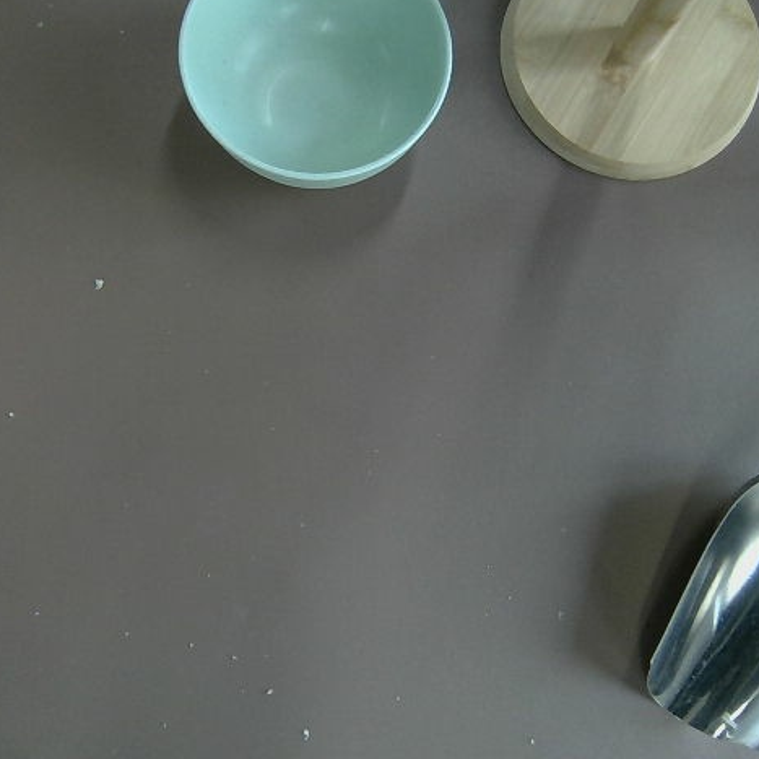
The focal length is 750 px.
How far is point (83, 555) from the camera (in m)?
0.38
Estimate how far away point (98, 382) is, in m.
0.40
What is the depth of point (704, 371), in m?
0.41
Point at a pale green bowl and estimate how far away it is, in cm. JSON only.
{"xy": [317, 77], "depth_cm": 41.7}
